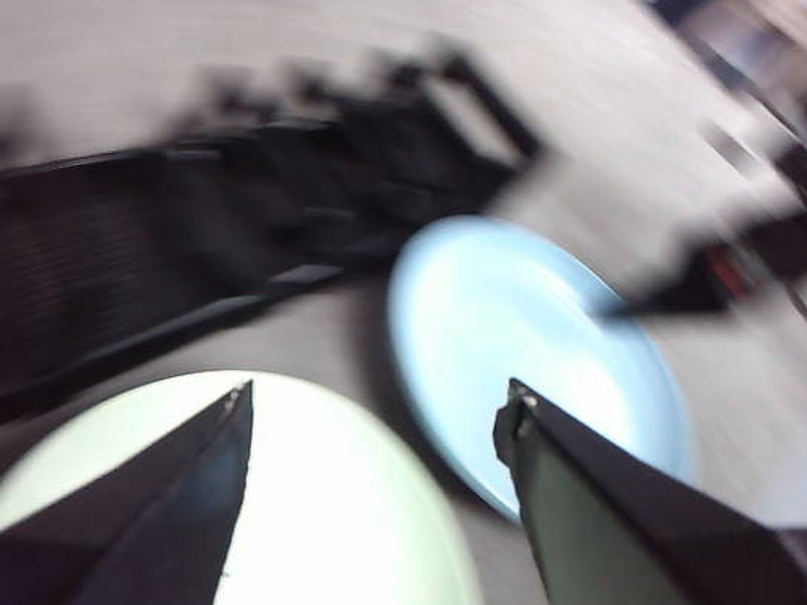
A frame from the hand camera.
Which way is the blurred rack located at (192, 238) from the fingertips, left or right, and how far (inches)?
3.8 in to the left.
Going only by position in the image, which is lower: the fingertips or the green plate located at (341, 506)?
The green plate located at (341, 506).
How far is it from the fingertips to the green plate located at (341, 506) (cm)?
20.2 cm.
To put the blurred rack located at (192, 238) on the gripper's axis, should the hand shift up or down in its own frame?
Down.
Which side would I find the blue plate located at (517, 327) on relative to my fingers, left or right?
Right.
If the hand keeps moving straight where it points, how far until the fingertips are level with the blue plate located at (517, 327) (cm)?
28.5 cm.
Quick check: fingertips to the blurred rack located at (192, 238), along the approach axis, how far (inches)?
8.7 in.
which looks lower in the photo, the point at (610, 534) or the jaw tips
The point at (610, 534).
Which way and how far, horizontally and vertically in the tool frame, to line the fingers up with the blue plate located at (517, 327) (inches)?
3.6 in to the right, then 4.7 in down.
